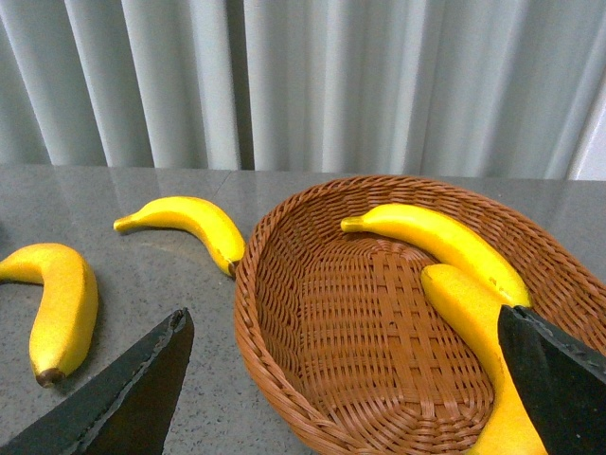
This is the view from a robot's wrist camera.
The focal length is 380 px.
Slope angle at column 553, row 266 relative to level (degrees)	75 deg
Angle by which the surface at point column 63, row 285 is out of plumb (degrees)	88 deg
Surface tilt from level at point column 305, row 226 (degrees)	68 deg
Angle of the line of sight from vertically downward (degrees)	61 deg
